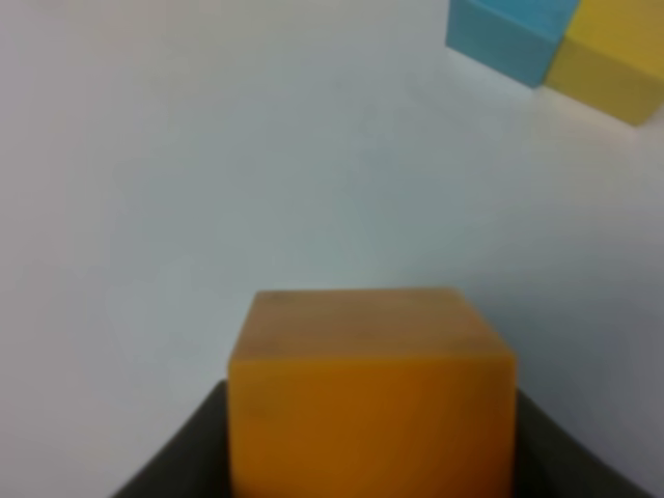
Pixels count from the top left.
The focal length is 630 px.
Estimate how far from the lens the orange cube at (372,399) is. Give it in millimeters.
91 millimeters
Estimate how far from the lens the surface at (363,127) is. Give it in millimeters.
259 millimeters
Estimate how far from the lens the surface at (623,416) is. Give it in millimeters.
97 millimeters
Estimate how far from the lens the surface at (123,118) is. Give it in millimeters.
269 millimeters
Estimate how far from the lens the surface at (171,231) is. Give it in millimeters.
261 millimeters
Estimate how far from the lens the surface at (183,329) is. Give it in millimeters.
254 millimeters
